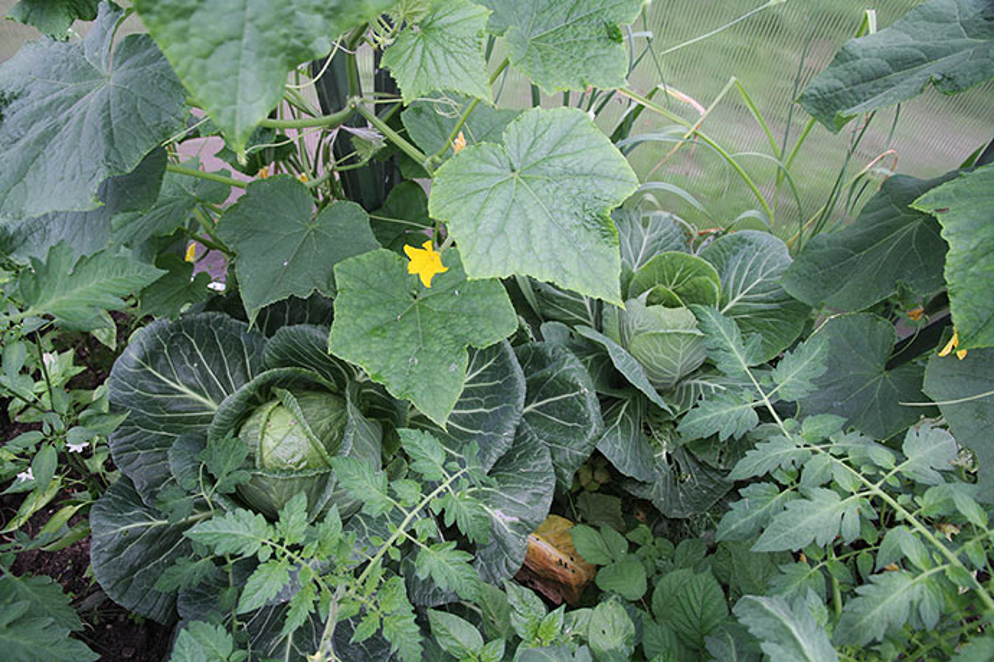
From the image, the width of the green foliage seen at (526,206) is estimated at sixteen centimetres.
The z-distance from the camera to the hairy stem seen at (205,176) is eighty-six centimetres.
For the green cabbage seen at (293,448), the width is fourteen centimetres.
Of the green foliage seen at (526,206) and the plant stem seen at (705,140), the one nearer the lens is the green foliage.
